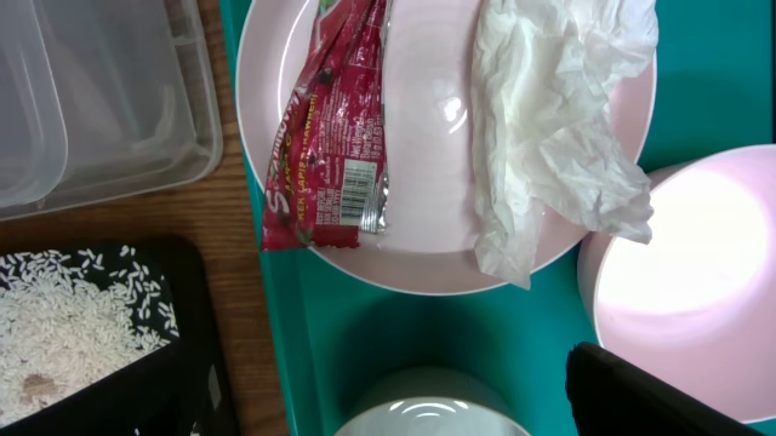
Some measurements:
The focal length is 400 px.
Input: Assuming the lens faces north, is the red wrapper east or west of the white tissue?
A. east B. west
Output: B.
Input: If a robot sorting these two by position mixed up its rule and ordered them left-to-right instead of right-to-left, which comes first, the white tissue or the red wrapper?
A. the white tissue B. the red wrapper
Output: B.
